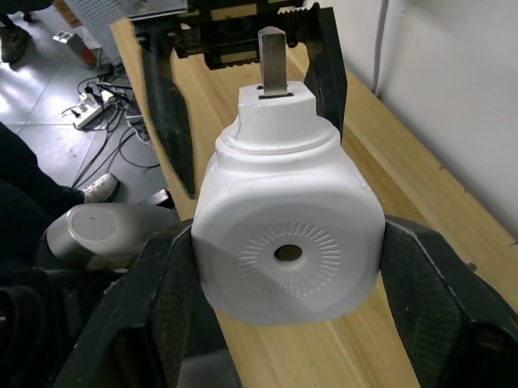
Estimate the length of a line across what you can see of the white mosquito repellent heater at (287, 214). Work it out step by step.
Real size ≈ 7.0 cm
Edges: (279, 98), (295, 323)
Size in the image = √((295 - 279)² + (323 - 98)²) = 226 px
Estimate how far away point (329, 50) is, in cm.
14.4
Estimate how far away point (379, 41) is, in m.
0.358
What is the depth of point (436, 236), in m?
0.076
